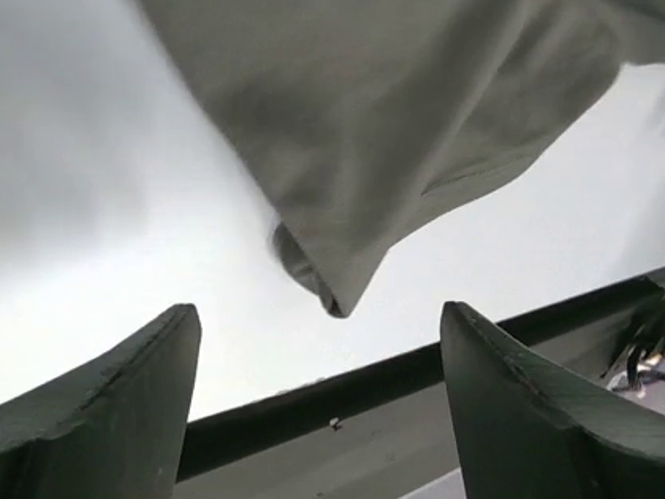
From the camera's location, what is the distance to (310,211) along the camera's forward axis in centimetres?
19.1

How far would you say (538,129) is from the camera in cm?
21.7

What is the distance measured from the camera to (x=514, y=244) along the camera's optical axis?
29.6 centimetres

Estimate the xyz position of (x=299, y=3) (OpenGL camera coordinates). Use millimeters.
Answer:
(-8, 59, -147)

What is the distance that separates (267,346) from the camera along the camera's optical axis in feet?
0.779

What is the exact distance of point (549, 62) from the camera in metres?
0.203

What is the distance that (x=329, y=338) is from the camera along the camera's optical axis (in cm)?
25.8

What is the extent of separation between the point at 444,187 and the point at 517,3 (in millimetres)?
67

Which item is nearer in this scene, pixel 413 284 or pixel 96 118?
pixel 96 118

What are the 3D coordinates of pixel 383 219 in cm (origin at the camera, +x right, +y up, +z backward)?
(1.6, 1.0, -19.4)

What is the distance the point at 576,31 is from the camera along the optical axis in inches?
7.86

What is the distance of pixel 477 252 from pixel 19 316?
18.8 cm

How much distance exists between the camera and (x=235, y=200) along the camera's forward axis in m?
0.182

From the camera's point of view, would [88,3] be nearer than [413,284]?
Yes

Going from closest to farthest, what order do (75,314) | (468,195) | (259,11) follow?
(259,11), (75,314), (468,195)

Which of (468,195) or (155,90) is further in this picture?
(468,195)

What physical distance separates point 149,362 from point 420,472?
33.6cm

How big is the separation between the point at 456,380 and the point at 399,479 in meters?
0.280

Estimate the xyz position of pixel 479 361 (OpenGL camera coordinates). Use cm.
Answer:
(2.7, -2.1, -11.8)

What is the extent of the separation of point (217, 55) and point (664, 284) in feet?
1.410

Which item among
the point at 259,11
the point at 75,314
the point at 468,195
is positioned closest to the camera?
the point at 259,11

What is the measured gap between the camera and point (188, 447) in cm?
25.3

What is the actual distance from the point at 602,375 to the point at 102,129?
465 millimetres
